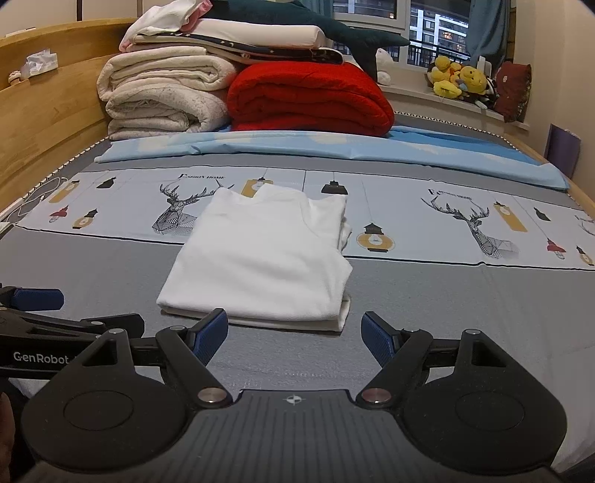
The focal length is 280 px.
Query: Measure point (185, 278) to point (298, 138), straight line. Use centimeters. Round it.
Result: 63 cm
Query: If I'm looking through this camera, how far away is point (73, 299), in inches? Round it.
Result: 13 in
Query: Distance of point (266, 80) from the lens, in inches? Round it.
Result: 31 in
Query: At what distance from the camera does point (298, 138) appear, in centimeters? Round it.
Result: 82 cm
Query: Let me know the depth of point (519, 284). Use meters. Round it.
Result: 0.37 m
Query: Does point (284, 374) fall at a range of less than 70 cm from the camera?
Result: yes
